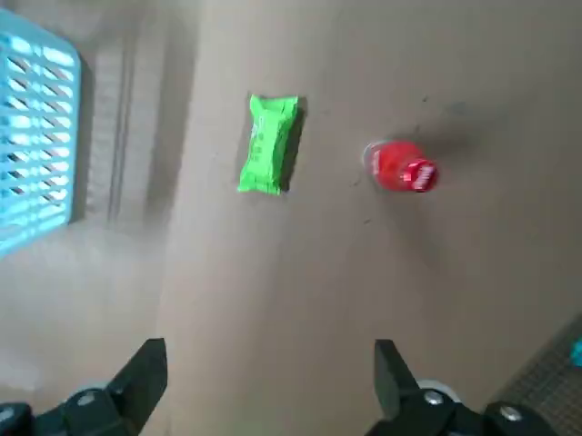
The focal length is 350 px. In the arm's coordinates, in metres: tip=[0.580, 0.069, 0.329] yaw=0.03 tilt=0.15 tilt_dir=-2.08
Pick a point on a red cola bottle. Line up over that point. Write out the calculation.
Red cola bottle: pixel (405, 167)
Where the gripper would land: (305, 200)
Gap right in the picture ≈ 0.092 m
Gap up in the picture ≈ 0.060 m
Picture right, in the arm's axes = (cos(yaw), sin(yaw)) = (cos(0.03), sin(0.03)) = (1.000, 0.030)
Picture up, in the arm's axes = (-sin(yaw), cos(yaw)) = (-0.030, 1.000)
Move = gap right × picture right + gap up × picture up = 0.092 × (1.000, 0.030) + 0.060 × (-0.030, 1.000) = (0.090, 0.063) m
Goal = tip + move = (0.580, 0.069) + (0.090, 0.063) = (0.670, 0.132) m
Length of the move = √(0.090² + 0.063²) = 0.110 m
Lined up already (within 0.02 m)? 0.110 ≥ 0.02, so no
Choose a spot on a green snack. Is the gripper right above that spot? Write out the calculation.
Green snack: pixel (270, 143)
Where the gripper would land: (305, 200)
Gap right in the picture ≈ -0.041 m
Gap up in the picture ≈ 0.078 m
Picture right, in the arm's axes = (cos(yaw), sin(yaw)) = (cos(0.03), sin(0.03)) = (1.000, 0.030)
Picture up, in the arm's axes = (-sin(yaw), cos(yaw)) = (-0.030, 1.000)
Move = gap right × picture right + gap up × picture up = -0.041 × (1.000, 0.030) + 0.078 × (-0.030, 1.000) = (-0.043, 0.077) m
Goal = tip + move = (0.580, 0.069) + (-0.043, 0.077) = (0.537, 0.146) m
Length of the move = √((-0.043)² + 0.077²) = 0.088 m
Lined up (within 0.02 m)? 0.088 ≥ 0.02, so no
